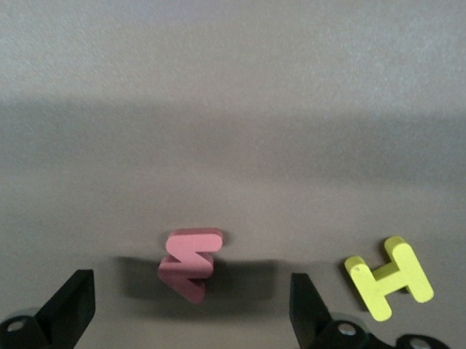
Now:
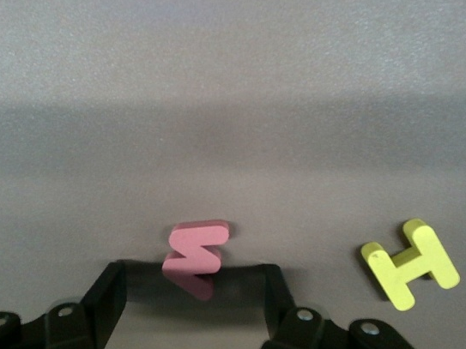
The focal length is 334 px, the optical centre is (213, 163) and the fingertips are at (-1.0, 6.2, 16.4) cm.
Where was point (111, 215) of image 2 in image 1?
[111, 218]
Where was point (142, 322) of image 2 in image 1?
[133, 316]
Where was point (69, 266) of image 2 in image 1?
[70, 264]
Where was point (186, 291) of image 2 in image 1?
[179, 293]
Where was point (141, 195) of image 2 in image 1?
[141, 201]
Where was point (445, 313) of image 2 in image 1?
[419, 325]
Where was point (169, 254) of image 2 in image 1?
[165, 258]
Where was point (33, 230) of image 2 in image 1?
[37, 229]
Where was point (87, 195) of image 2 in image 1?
[90, 199]
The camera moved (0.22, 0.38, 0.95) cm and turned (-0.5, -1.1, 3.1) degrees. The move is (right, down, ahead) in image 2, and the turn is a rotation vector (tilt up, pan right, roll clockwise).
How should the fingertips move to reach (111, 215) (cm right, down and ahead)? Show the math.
Match in image 1: (111, 218)
Lens distortion: small, but the shift is too small to rely on once the turn is undone
Depth ≈ 14.7 cm
Right of the camera = (x - centre x) * depth / focal length = (111 - 213) * 14.7 / 334 = -4.5 cm
Down from the camera = (y - centre y) * depth / focal length = (215 - 163) * 14.7 / 334 = 2.3 cm
From the fingertips = (right, down, depth) - fingertips = (-4.5, 2.3, 14.7) - (-1.0, 6.2, 16.4) = (-3.5, -3.9, -1.7) cm
Is that point where the fingertips would close? no
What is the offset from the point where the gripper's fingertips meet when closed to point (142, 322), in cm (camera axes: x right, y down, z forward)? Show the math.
Match in image 1: (133, 316)
Lens distortion: small
Without the rotation = (133, 316) rotated by (0.5, 1.1, -3.1) degrees = (148, 316)
Disparity in x = 148 - 142 = 6 px, too small to triangulate
Depth ≈ 15.7 cm
Right of the camera = (x - centre x) * depth / focal length = (142 - 213) * 15.7 / 334 = -3.3 cm
Down from the camera = (y - centre y) * depth / focal length = (322 - 163) * 15.7 / 334 = 7.5 cm
From the fingertips = (right, down, depth) - fingertips = (-3.3, 7.5, 15.7) - (-1.0, 6.2, 16.4) = (-2.3, 1.3, -0.7) cm
Is that point where the fingertips would close? maybe
